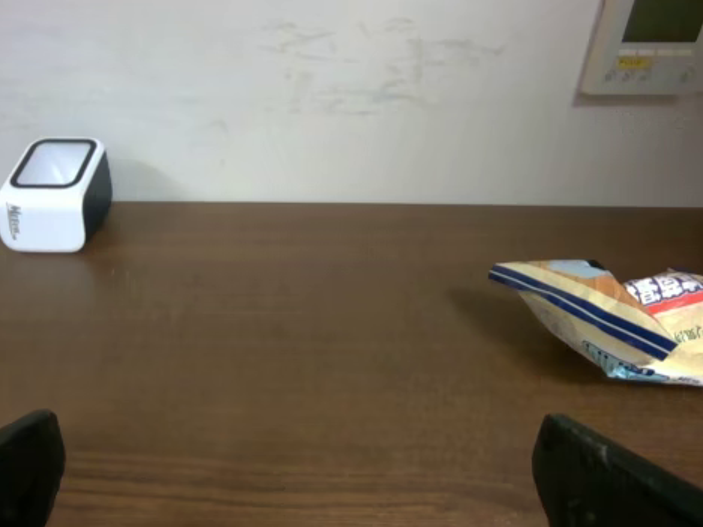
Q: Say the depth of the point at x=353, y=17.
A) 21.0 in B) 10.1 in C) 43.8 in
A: A) 21.0 in
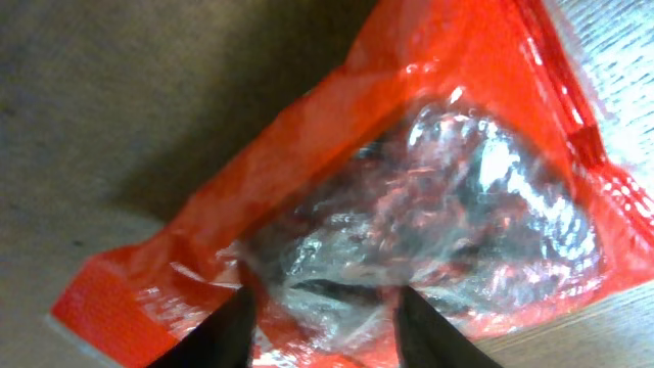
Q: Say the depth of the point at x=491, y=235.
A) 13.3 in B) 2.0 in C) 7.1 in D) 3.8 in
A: D) 3.8 in
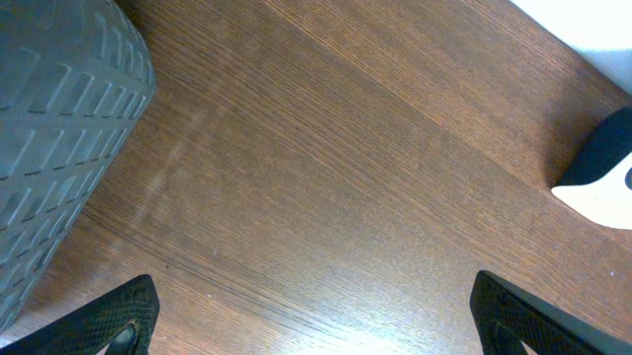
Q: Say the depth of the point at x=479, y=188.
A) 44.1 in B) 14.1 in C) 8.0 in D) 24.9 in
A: B) 14.1 in
